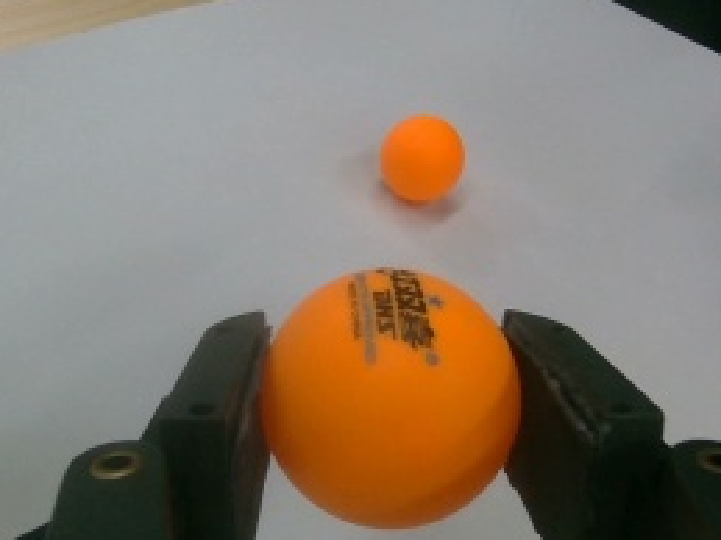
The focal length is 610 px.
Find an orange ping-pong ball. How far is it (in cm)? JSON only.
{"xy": [391, 396], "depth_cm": 6.7}
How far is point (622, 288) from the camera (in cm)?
28.5
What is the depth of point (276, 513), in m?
0.194
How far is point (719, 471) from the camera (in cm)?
6.3
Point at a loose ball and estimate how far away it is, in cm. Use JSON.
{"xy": [421, 160], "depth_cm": 27.3}
